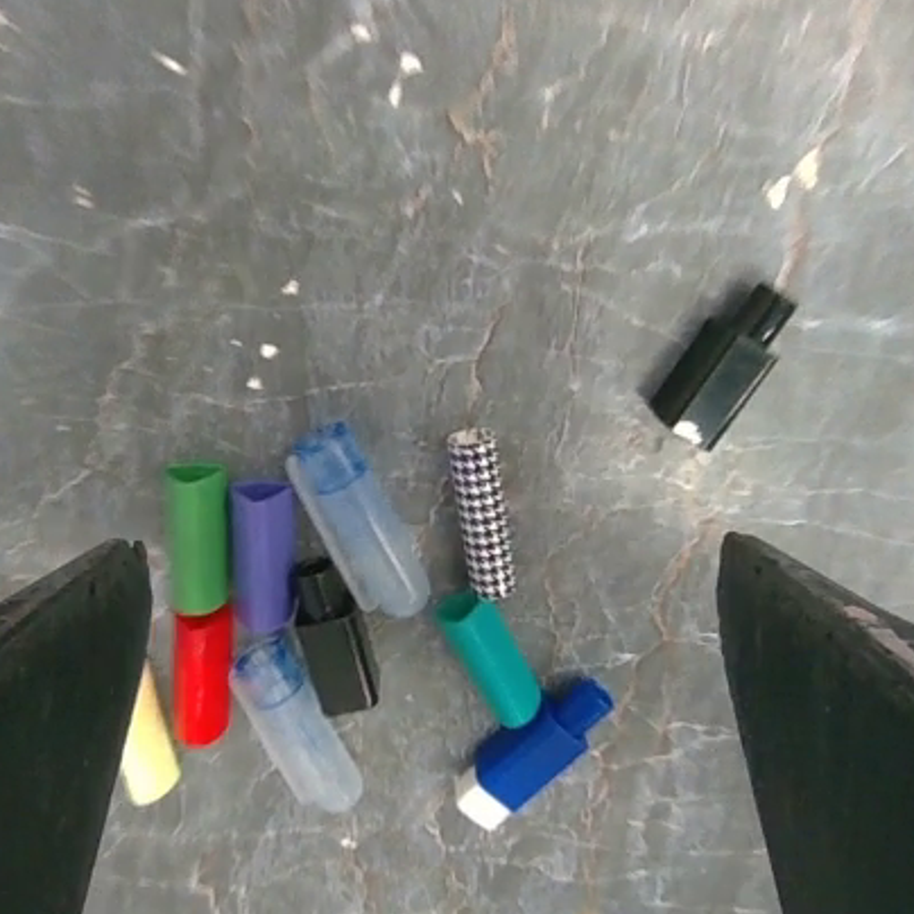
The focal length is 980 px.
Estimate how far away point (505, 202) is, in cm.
18.7
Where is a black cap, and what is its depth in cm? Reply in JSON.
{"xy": [331, 623], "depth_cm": 20.3}
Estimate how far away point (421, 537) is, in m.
0.210
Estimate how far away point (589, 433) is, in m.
0.203
